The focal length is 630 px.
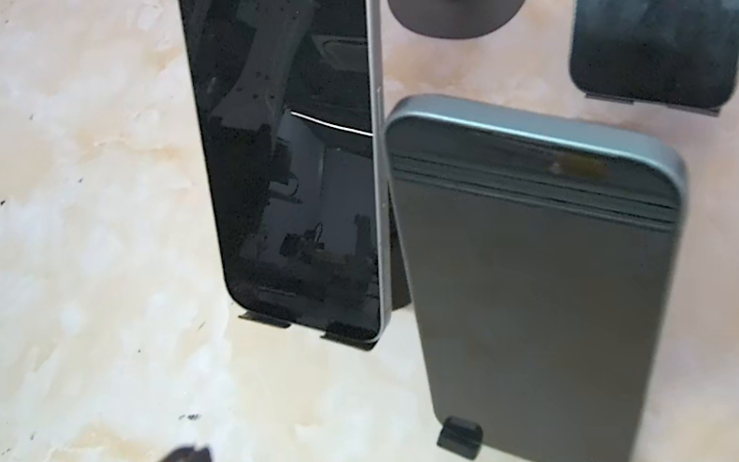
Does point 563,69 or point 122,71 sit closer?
point 563,69

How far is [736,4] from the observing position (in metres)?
0.22

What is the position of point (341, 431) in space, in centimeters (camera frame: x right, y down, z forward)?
(-0.8, 7.6, 28.4)

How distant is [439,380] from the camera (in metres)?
0.22

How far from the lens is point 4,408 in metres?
0.35

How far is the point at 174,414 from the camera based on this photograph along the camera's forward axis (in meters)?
0.32

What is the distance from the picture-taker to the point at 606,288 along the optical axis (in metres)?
0.15

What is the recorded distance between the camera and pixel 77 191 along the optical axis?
0.37 m

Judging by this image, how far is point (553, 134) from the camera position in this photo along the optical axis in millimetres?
125

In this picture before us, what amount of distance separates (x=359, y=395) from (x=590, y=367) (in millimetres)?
131

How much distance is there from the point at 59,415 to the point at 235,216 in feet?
0.48

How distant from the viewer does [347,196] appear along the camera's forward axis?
0.22m

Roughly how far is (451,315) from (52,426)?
0.23m

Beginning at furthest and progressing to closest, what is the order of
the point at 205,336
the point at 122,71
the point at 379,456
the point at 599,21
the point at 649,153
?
the point at 122,71
the point at 205,336
the point at 379,456
the point at 599,21
the point at 649,153

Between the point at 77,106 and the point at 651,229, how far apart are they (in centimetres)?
35.5

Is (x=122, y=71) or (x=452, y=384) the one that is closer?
(x=452, y=384)

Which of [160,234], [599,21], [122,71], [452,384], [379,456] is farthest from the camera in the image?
[122,71]

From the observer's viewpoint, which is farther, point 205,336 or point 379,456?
point 205,336

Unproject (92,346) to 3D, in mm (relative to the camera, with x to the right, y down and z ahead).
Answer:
(-126, 48, 342)

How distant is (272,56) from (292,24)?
0.01 meters

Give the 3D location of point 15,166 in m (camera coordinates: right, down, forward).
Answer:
(-0.193, -0.038, 0.396)

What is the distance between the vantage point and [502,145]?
0.13 meters
